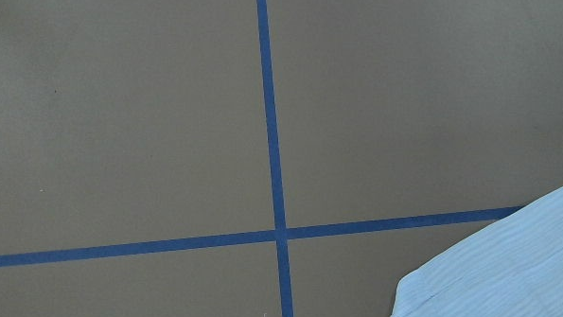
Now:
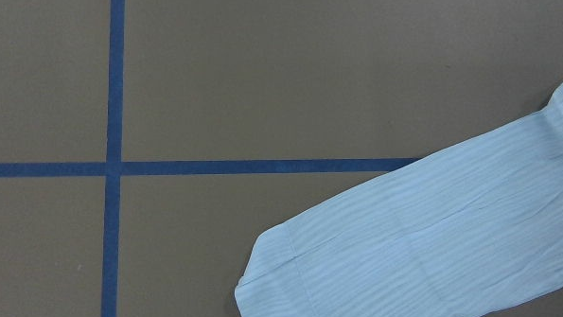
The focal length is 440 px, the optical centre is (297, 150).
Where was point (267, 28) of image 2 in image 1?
[384, 113]
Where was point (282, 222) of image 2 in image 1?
[416, 268]
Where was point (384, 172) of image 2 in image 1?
[495, 220]
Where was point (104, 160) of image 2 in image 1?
[274, 228]
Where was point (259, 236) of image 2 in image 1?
[400, 281]
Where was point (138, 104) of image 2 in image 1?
[294, 183]
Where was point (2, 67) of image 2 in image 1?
[192, 164]
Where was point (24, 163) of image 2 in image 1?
[215, 236]
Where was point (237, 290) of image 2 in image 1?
out of view
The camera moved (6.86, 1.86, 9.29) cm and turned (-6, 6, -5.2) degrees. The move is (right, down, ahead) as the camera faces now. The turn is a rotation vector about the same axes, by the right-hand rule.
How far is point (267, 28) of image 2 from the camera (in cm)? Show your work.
Match in image 1: (384, 113)
Lens distortion: small
With the camera's turn undone = (384, 113) rotated by (6, -6, 5.2) degrees = (343, 73)
Shift in x = 343 - 267 = 76 px
Pixels from centre = 343 - 297 = 46 px
Depth = (focal length * move right - pixels from centre * move ahead) / shift = (440 * 6.86 - 46 * 9.29) / 76 = (3018.4 - 427.34) / 76 = 2591.06 / 76 = 34.1 cm
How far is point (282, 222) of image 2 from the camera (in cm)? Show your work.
Match in image 1: (416, 268)
Lens distortion: small
With the camera's turn undone = (416, 268) rotated by (6, -6, 5.2) degrees = (357, 226)
Shift in x = 357 - 282 = 75 px
Pixels from centre = 357 - 297 = 60 px
Depth = (focal length * move right - pixels from centre * move ahead) / shift = (440 * 6.86 - 60 * 9.29) / 75 = (3018.4 - 557.4) / 75 = 2461 / 75 = 32.8 cm
